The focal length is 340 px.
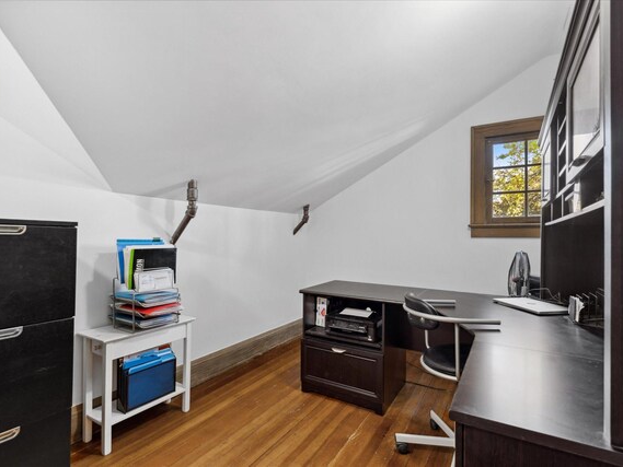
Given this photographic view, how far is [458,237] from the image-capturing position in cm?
335

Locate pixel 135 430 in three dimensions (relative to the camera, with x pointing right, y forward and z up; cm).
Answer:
(-107, 204, -120)

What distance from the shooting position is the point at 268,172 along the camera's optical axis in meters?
2.67

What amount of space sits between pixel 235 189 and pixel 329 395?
1.75m

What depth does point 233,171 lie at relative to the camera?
2425 millimetres

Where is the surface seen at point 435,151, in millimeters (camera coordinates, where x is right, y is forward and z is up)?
(1269, 3452, 843)

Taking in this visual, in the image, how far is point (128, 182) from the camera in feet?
6.89

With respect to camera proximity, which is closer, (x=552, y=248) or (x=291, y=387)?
(x=552, y=248)

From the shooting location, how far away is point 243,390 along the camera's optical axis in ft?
8.49

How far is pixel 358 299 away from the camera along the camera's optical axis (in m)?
2.38

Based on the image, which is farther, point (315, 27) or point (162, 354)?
point (162, 354)

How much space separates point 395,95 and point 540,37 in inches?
51.0

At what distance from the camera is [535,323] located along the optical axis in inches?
65.3

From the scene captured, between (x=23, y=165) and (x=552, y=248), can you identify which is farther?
(x=552, y=248)

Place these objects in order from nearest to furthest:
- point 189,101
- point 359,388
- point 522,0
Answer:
1. point 189,101
2. point 522,0
3. point 359,388

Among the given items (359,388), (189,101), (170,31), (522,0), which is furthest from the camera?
(359,388)

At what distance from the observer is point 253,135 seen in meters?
2.10

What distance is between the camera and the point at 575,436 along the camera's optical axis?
71cm

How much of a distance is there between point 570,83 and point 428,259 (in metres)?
2.20

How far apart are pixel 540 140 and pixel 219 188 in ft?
7.73

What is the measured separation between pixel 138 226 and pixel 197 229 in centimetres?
50

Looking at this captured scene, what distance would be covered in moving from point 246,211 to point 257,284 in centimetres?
77

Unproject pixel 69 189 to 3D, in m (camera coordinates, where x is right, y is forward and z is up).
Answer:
(-1.36, 1.90, 0.25)
